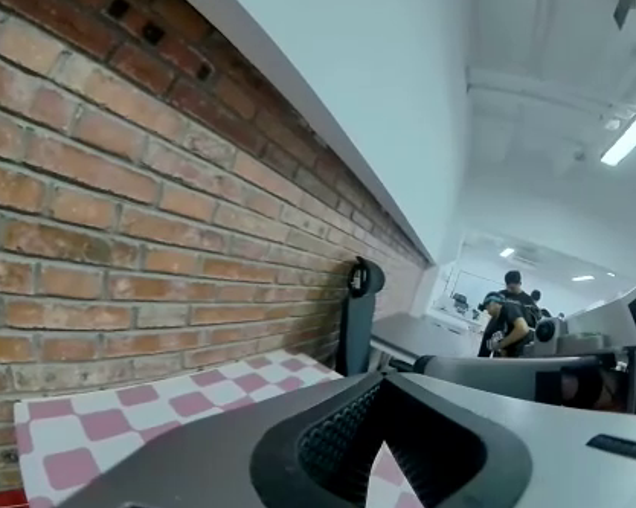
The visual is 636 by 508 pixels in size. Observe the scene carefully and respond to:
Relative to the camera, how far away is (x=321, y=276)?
903 millimetres

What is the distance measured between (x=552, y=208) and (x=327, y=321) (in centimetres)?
325.7

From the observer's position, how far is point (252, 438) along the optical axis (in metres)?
0.057

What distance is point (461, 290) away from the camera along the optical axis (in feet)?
12.951

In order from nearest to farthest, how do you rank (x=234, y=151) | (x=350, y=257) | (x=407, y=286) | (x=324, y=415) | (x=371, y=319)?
(x=324, y=415)
(x=234, y=151)
(x=350, y=257)
(x=371, y=319)
(x=407, y=286)

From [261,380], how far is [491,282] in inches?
182.36

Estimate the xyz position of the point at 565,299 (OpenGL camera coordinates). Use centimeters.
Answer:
(407.1, -79.7, -240.5)

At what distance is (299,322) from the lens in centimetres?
87.2

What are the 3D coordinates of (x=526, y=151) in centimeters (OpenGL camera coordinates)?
(249.1, 133.5, -194.7)

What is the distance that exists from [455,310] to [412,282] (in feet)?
7.521

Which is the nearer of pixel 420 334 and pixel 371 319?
pixel 371 319

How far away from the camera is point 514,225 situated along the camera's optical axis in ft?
7.541

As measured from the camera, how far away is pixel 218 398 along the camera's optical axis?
1.589 ft

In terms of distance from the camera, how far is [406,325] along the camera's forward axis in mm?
1727

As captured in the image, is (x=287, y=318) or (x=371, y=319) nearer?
(x=287, y=318)

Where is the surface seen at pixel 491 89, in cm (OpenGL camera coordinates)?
(131.2, 139.0, -127.8)

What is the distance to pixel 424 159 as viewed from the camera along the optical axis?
3.481ft

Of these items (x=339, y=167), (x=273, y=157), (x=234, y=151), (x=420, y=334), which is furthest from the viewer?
(x=420, y=334)

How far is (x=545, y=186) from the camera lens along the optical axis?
6.692 ft

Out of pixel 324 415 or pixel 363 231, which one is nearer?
pixel 324 415

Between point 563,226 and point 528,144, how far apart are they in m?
1.220

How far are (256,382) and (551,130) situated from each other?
3107 mm

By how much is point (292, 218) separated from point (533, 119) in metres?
2.633
